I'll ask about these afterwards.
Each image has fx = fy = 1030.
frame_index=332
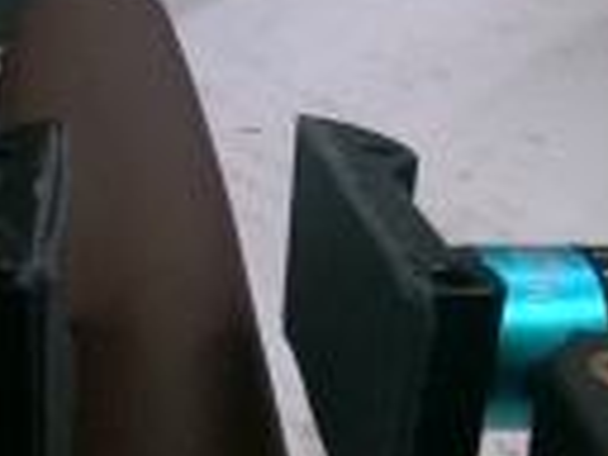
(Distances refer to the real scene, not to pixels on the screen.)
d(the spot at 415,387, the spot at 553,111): 249 millimeters
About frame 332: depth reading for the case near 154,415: 104 millimeters
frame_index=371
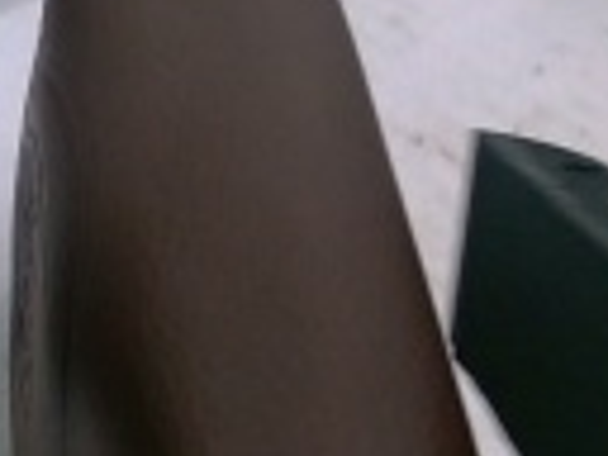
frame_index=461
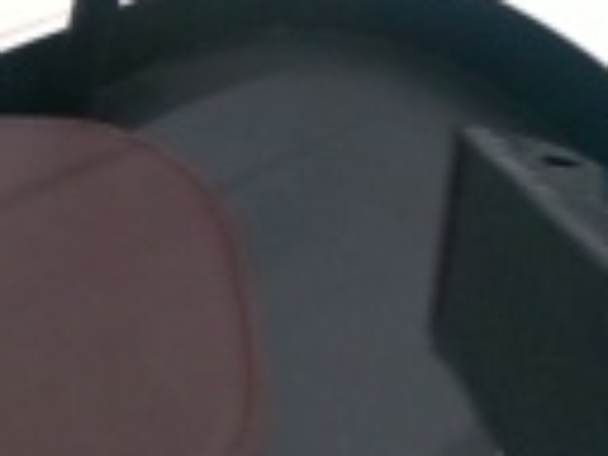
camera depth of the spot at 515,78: 364 millimeters
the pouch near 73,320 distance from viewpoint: 209 millimeters
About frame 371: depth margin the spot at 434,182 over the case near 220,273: 141 millimeters
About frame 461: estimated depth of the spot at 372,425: 252 millimeters
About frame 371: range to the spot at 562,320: 98 millimeters
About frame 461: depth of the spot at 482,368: 113 millimeters
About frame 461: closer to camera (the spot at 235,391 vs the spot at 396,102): The spot at 235,391
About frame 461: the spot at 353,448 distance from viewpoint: 246 millimeters
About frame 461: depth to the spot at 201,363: 214 millimeters
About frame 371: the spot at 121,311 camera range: 83 millimeters
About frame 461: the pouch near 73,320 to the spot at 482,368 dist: 116 millimeters
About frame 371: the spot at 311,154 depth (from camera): 94 millimeters
